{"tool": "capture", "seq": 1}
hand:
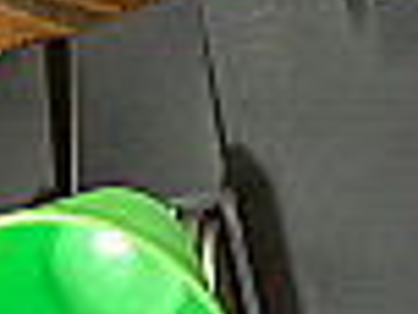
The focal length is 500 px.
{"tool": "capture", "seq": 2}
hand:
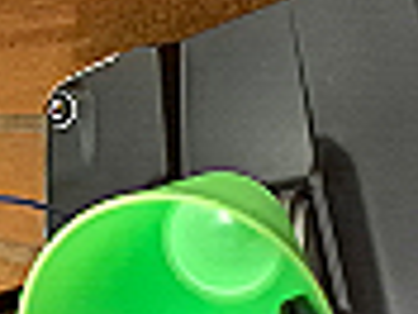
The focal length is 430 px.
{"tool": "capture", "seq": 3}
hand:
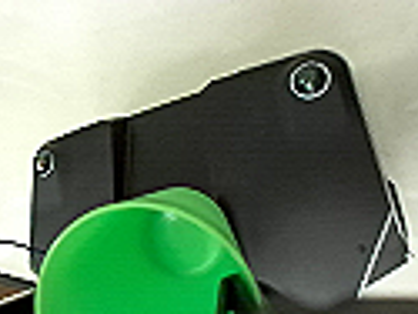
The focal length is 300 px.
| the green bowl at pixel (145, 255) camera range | 0.184 m. |
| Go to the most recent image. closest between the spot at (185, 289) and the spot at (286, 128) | The spot at (185, 289). |
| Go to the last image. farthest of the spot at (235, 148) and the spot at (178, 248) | The spot at (235, 148). |
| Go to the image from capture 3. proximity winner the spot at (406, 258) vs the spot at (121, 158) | The spot at (406, 258). |
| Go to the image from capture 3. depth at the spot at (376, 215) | 0.379 m. |
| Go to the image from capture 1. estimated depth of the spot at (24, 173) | 0.542 m. |
